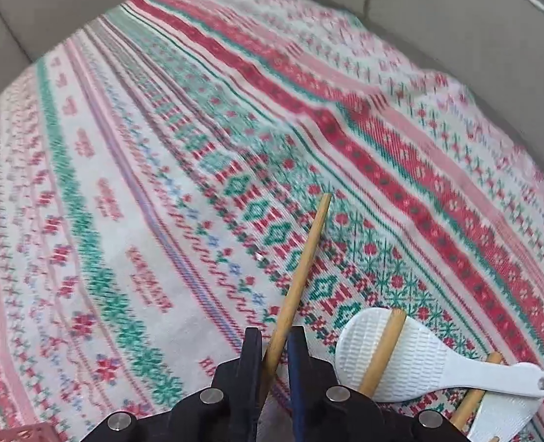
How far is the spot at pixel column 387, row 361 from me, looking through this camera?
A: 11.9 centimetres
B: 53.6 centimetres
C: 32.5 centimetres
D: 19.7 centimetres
A: 11.9 centimetres
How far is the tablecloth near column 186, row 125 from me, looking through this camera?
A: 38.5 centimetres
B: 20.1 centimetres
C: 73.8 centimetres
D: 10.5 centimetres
B: 20.1 centimetres
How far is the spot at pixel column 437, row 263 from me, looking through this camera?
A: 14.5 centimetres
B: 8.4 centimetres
A: 14.5 centimetres
